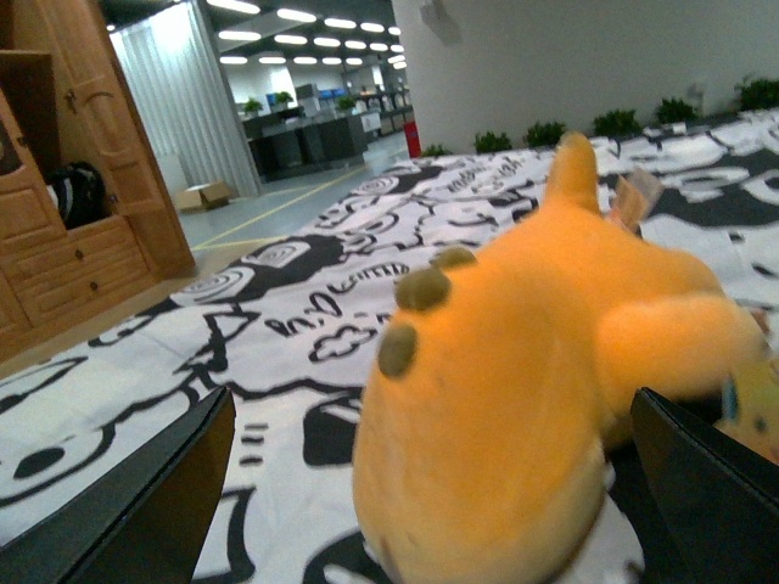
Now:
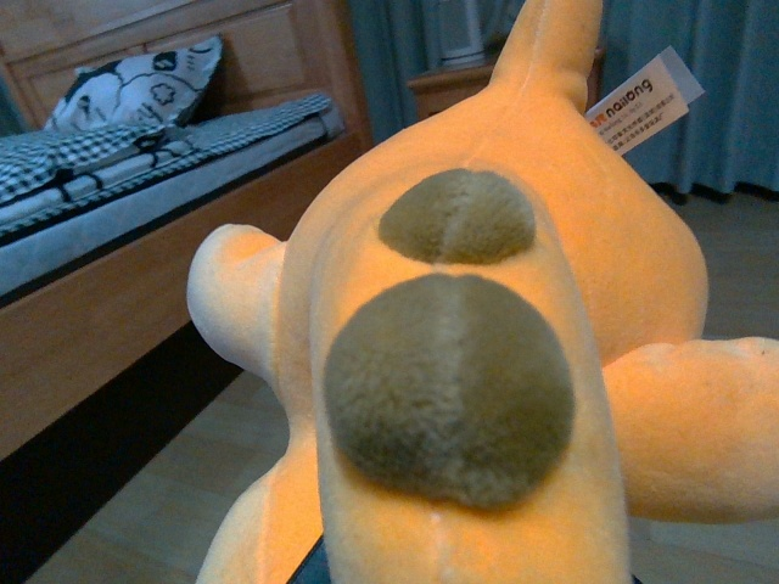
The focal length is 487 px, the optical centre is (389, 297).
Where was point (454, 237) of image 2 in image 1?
moved
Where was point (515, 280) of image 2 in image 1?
moved
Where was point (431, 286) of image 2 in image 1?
moved
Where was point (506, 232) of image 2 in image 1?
moved
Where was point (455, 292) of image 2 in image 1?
moved
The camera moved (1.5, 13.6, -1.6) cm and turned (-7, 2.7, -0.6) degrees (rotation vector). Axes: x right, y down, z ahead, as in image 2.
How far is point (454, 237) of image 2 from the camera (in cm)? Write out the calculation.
In image 1: it moved, so can't triangulate
Depth by eye ≈ 6.7 cm
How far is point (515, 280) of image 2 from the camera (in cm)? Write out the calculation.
In image 1: it moved, so can't triangulate
Depth by eye ≈ 7.0 cm
